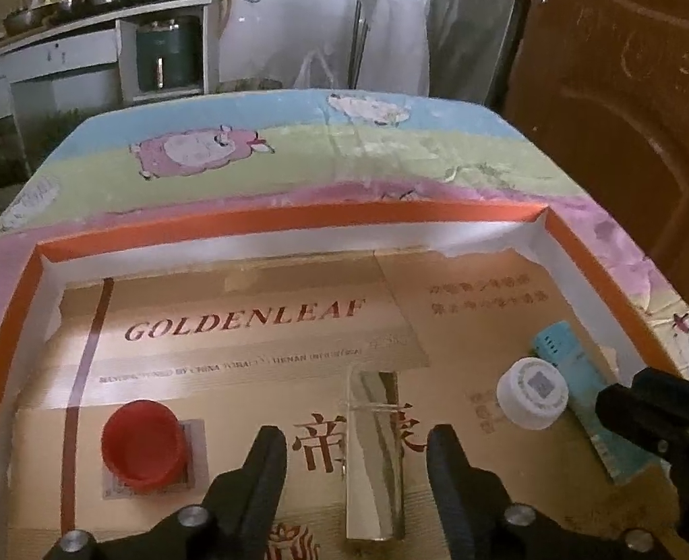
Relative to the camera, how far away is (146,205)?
10.35 inches

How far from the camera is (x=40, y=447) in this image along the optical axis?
4.76 inches

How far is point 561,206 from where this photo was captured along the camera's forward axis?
1.040ft

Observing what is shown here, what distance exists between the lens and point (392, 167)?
1.056 feet

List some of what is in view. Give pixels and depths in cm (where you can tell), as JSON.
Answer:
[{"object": "white cap", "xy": [533, 395], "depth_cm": 14.8}, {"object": "clear glass-like bar", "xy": [375, 459]}, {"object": "shallow orange-rimmed cardboard tray", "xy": [297, 214], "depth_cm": 20.7}, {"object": "red cap", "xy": [142, 443], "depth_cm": 11.9}]

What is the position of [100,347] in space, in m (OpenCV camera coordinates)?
(-0.112, 0.028, 0.164)

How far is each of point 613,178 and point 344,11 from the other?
155.8 centimetres

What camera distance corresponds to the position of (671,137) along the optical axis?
1.516 ft

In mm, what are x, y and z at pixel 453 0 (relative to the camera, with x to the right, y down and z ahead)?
(421, -1156, 1367)

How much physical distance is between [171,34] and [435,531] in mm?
1662

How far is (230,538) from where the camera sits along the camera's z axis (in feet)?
0.22

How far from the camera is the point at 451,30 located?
1368 mm

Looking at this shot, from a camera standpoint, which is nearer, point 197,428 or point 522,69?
point 197,428

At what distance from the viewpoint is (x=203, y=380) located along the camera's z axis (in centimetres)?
15.6

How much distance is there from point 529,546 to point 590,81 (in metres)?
0.85

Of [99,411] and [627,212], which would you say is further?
[627,212]

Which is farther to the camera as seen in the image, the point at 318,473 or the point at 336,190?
the point at 336,190

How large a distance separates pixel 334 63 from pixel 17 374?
6.406 ft
